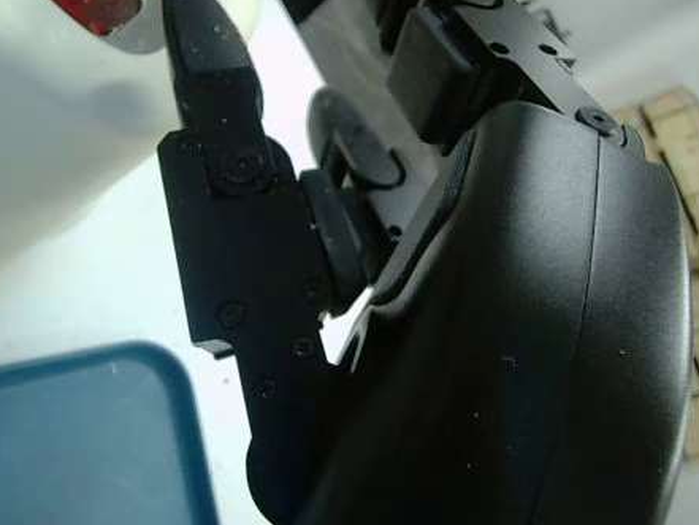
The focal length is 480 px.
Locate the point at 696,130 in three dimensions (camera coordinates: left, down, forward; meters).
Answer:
(-1.713, -0.647, 2.282)

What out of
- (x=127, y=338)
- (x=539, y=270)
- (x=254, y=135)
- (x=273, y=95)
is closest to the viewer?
(x=539, y=270)

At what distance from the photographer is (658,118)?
2.330 metres

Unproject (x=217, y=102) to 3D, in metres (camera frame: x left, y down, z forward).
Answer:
(0.023, -0.028, 0.082)

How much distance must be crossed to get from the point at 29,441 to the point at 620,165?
0.788ft

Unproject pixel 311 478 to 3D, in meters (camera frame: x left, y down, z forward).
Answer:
(0.005, 0.028, 0.066)

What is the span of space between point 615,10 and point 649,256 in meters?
3.310

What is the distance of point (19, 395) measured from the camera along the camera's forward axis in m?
0.209

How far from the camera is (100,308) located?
0.823 ft

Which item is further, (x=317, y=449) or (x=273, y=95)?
(x=273, y=95)

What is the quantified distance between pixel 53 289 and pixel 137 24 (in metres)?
0.163

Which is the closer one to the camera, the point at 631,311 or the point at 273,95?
the point at 631,311

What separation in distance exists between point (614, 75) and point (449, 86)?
3.079 meters

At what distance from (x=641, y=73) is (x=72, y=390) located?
10.180ft

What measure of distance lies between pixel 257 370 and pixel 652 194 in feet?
0.210

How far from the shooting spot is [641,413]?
5.8 cm

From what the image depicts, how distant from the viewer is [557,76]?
88mm

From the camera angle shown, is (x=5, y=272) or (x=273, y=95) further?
(x=273, y=95)

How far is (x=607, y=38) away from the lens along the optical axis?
8.805 ft

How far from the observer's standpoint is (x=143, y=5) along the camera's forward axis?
0.123 metres

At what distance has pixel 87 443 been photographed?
8.94 inches

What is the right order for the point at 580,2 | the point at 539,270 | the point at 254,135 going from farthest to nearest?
the point at 580,2, the point at 254,135, the point at 539,270

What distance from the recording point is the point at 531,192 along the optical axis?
0.213 feet
